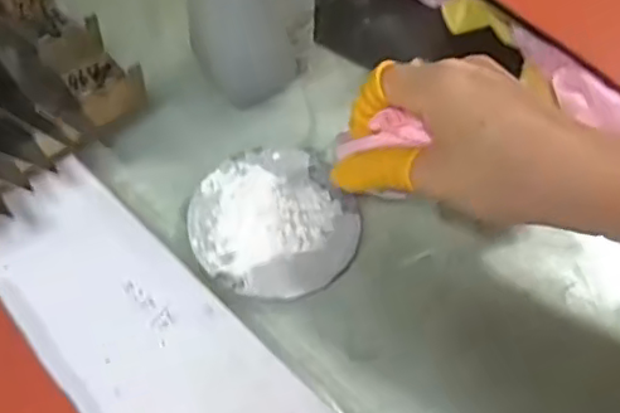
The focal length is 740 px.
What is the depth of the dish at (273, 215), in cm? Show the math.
Opposite edges: (185, 223), (361, 223)
Actual size ≈ 8.9 cm
Size in pixels = 361 - 185 = 176 px
Distance from the camera = focal length · actual size / size in pixels = 740 · 8.9 / 176 = 37.4 cm
